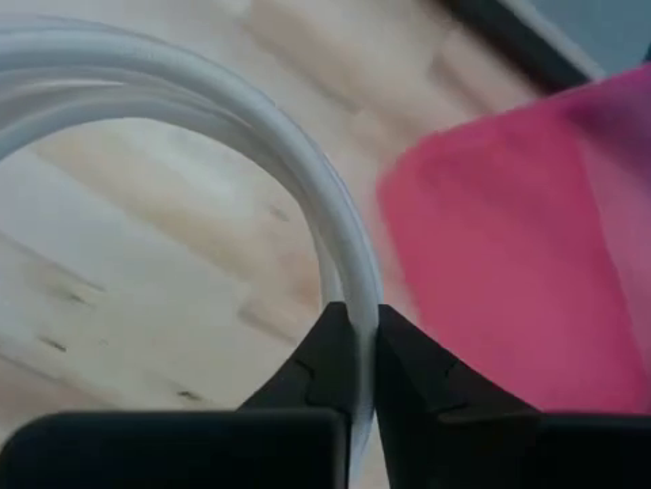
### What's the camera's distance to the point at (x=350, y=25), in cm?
Around 28.5 cm.

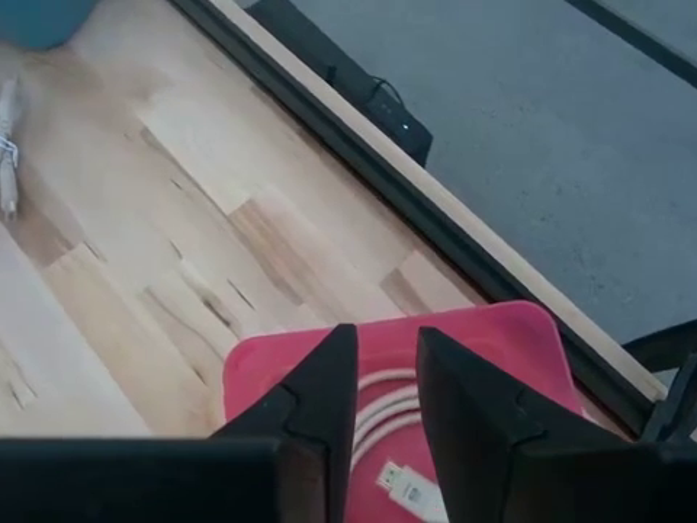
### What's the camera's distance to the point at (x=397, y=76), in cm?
Around 152.2 cm.

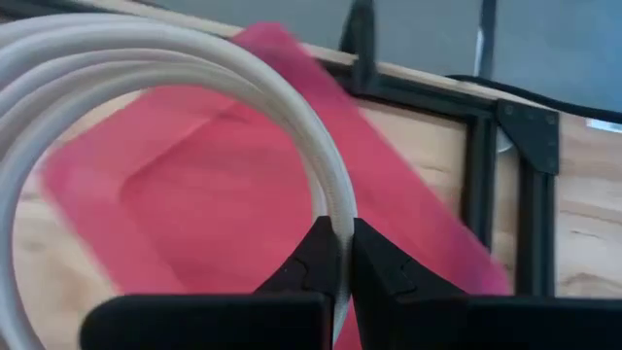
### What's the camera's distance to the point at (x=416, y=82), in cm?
Around 28.7 cm.

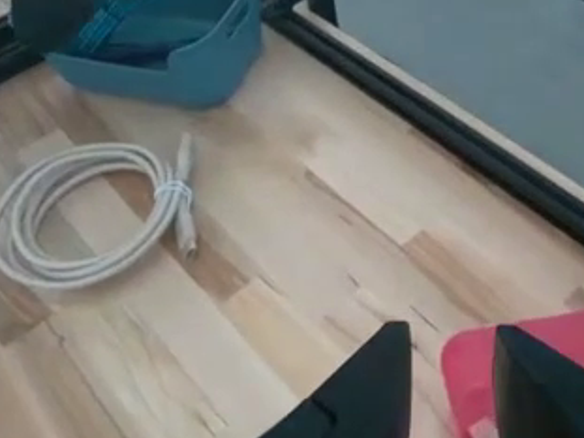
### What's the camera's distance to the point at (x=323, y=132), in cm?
Around 54.7 cm.

